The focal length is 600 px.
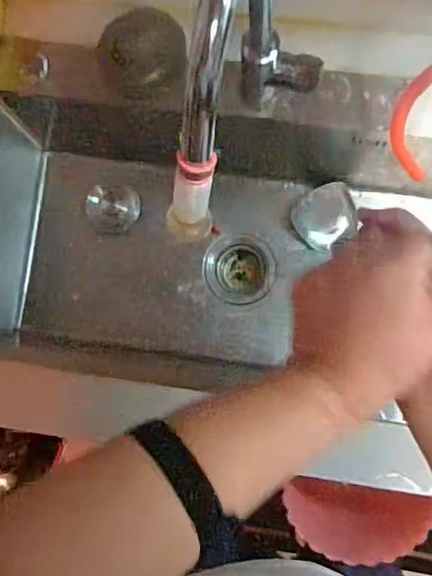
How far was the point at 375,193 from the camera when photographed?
0.919m

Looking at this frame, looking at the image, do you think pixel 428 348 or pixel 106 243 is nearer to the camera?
pixel 428 348

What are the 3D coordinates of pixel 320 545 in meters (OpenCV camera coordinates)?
(0.130, 0.320, 0.724)

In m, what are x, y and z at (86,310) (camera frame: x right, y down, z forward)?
(-0.201, 0.035, 0.914)

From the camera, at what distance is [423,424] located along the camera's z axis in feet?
1.263

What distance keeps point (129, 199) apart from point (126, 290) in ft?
0.455

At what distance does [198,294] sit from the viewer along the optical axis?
0.927 meters

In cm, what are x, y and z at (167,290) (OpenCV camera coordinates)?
(-7.6, 0.4, 92.5)

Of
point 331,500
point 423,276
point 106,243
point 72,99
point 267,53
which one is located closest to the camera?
point 423,276

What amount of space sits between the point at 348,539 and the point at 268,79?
0.551 m

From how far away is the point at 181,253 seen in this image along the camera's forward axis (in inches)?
36.23

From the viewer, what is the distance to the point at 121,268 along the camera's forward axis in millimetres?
922

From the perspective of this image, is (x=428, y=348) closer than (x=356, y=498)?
Yes

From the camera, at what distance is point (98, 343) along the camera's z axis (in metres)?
0.915

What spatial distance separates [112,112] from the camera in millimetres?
867

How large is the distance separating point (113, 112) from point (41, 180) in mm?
166

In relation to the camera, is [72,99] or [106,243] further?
[106,243]

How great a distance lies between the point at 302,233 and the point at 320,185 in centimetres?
7.6

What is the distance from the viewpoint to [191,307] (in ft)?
3.033

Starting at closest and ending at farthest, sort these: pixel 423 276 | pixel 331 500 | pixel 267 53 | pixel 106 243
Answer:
pixel 423 276, pixel 267 53, pixel 331 500, pixel 106 243

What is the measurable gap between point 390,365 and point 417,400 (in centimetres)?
4.7

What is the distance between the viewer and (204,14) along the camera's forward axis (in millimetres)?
365
